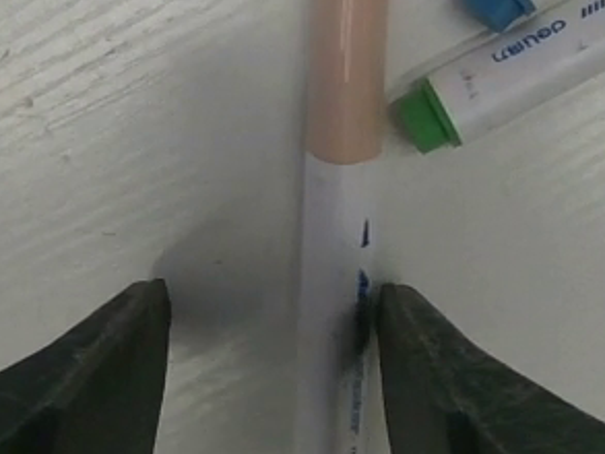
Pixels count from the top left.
Any idea how far the point at (539, 3) is from the white pen at (337, 386)?
Answer:
76 mm
please estimate depth for the white pen at (337, 386)
Answer:
152 mm
How far does the camera sit from the point at (539, 3)?
Answer:
126 mm
How big is the depth gap between the point at (23, 275) and the point at (124, 380)?
Answer:
34 mm
How far away does the point at (339, 131) sit from the point where this was shot?
Answer:
137 mm
What's the distance to the point at (29, 71) from the camera position?
Answer:
139 mm
Could you estimate how far the point at (145, 197) is from the camera?
Answer:
146 mm
From this vantage point, how far off is the point at (100, 219)?
Answer:
147 mm
